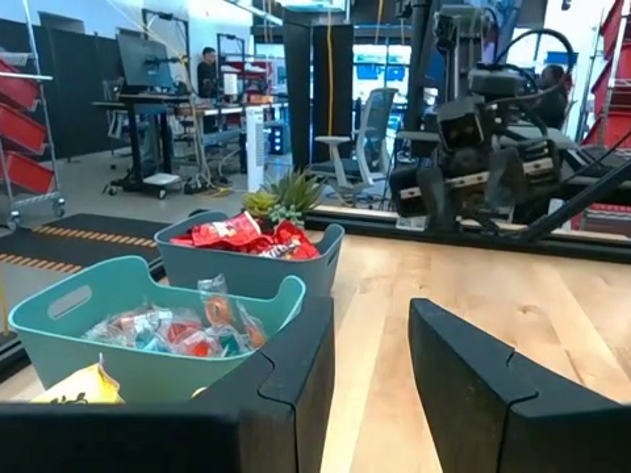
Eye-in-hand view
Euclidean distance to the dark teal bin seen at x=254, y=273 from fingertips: 34.5 cm
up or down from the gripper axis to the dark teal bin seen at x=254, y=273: down
